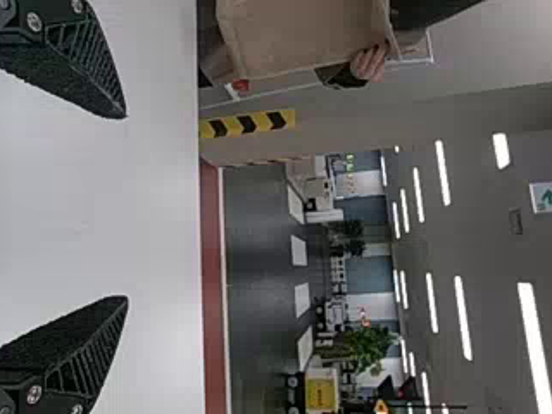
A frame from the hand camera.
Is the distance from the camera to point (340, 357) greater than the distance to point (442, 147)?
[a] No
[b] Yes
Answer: b
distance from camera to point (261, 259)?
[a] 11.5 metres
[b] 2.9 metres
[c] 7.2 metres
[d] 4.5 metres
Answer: d
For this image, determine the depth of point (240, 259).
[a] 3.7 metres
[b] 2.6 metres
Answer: a
